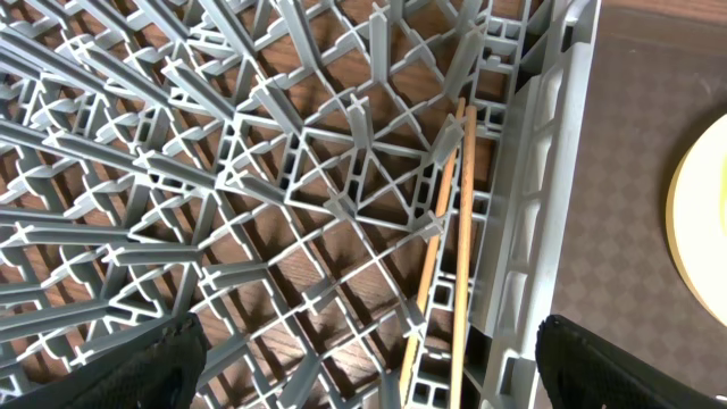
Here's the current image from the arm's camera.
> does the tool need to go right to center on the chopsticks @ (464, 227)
Yes.
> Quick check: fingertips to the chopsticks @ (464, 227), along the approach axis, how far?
Approximately 146mm.
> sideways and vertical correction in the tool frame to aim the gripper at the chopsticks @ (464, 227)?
Right by 66mm, down by 51mm.
